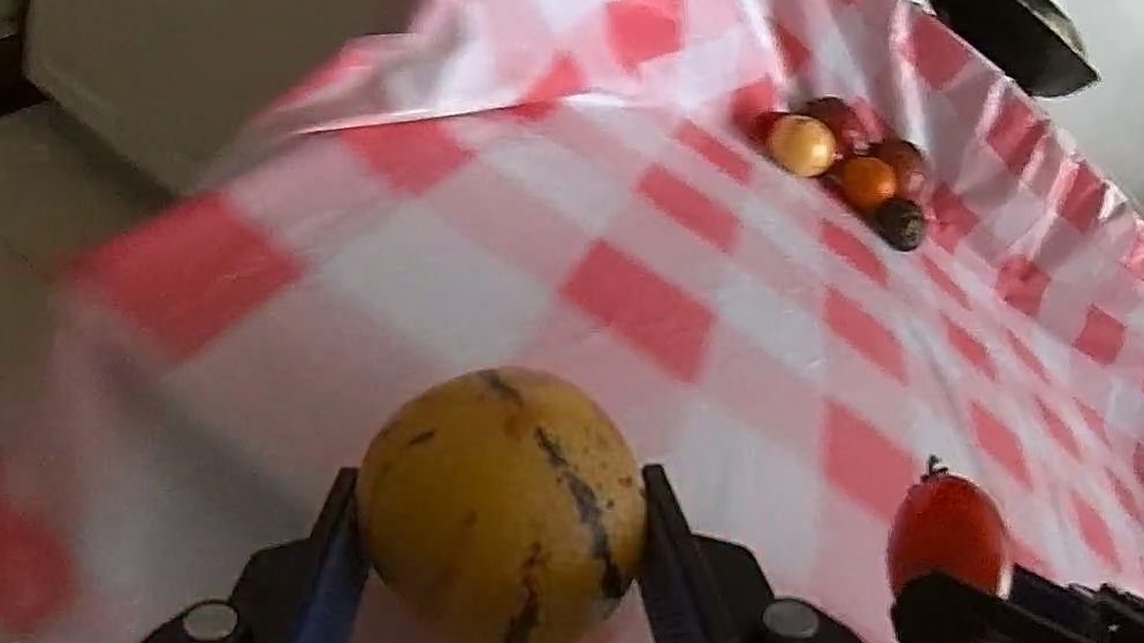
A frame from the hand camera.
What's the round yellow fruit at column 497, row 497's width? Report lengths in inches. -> roughly 1.7 inches
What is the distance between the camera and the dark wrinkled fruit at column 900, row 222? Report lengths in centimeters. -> roughly 48.3 centimeters
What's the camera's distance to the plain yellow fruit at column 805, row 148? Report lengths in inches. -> roughly 18.4 inches
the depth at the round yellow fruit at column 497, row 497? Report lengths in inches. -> roughly 3.6 inches
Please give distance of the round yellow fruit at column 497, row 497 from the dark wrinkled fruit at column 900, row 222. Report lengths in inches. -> roughly 19.9 inches
